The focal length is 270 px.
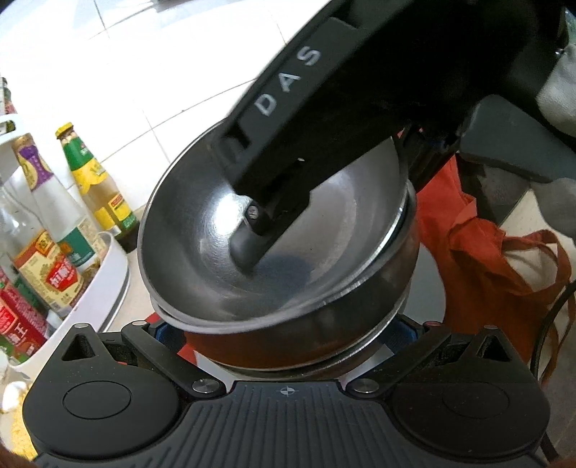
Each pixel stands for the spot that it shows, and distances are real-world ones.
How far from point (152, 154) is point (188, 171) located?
38.0cm

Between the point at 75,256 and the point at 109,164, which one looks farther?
the point at 109,164

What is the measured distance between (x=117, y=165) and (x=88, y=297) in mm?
288

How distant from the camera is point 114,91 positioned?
36.2 cm

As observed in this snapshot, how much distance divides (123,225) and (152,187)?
108mm

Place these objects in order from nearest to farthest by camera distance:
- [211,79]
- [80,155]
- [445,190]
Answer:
[445,190] → [80,155] → [211,79]

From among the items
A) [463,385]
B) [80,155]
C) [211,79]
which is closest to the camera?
[463,385]

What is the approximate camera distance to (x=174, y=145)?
0.463 m

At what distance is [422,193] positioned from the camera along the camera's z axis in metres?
0.236

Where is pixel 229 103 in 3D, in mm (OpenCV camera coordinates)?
(-115, -276, 473)

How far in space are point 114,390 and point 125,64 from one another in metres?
0.538

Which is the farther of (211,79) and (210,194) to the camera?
(211,79)

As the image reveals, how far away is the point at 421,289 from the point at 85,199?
0.484 metres

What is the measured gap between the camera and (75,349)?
0.067 metres

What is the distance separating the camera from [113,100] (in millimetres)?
369

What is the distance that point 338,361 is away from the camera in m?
0.101

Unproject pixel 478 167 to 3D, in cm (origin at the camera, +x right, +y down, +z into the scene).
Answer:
(21.8, -8.6, 24.1)

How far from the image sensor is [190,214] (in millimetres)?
153

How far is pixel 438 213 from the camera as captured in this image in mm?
211

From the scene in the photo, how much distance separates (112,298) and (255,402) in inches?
12.77

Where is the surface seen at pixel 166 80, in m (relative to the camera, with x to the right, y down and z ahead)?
(-0.226, -0.305, 0.399)

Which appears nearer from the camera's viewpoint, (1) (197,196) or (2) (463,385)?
(2) (463,385)

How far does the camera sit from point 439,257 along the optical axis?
175 millimetres
